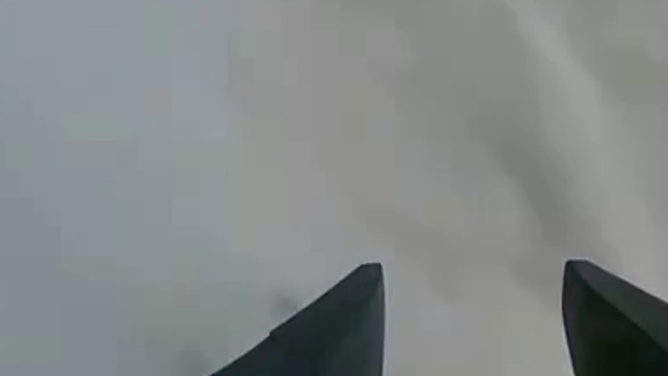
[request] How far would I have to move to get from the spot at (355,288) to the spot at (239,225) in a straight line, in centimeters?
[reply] Just about 10.5 centimeters.
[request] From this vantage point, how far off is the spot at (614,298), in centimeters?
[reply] I'd say 8.1 centimeters.
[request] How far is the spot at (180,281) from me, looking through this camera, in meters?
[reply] 0.184 meters from the camera.
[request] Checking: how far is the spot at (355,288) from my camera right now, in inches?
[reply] 3.6 inches or so.
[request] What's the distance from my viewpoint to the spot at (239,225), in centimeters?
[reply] About 19.0 centimeters from the camera.
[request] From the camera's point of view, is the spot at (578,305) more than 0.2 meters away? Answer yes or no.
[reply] no
